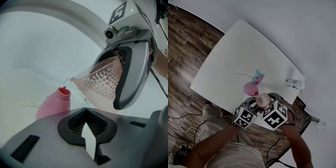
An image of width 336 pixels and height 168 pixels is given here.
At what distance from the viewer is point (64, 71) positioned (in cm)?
45.9

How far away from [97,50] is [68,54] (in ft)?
1.07

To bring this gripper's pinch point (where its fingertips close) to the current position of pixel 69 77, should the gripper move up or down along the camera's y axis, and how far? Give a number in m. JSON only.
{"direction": "up", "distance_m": 0.119}

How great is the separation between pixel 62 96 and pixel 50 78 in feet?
1.55

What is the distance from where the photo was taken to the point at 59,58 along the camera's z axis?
40.5cm

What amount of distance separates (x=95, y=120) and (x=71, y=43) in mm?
567

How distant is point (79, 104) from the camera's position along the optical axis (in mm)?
332

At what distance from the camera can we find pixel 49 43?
0.32 metres

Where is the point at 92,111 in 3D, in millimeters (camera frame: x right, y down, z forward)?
(15, 52, 86)

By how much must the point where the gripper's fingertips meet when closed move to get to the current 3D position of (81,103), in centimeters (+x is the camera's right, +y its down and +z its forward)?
(-3.1, 9.6, 25.9)

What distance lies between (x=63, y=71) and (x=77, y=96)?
0.27 metres

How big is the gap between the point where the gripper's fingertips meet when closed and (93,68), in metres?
0.09

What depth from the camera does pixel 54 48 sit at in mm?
356

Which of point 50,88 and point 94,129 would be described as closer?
point 94,129

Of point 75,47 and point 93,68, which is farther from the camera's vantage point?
point 75,47

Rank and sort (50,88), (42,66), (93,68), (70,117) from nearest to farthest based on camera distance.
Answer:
(70,117), (93,68), (50,88), (42,66)

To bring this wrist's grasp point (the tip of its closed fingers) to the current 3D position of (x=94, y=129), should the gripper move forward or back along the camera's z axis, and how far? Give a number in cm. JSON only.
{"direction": "back", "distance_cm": 3.7}

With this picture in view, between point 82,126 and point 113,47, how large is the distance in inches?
7.33

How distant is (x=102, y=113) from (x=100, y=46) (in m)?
0.66

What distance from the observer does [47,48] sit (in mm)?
333

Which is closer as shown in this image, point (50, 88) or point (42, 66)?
point (50, 88)

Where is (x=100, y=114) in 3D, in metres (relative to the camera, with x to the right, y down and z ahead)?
(0.027, 0.052, 0.074)

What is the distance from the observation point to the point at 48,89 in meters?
0.27

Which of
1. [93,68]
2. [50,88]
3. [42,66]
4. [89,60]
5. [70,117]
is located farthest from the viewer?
[89,60]

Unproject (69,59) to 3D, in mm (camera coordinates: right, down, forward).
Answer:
(-141, -234, 437)

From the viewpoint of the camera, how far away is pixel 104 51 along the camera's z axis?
0.10 meters

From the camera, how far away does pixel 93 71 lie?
0.11 metres
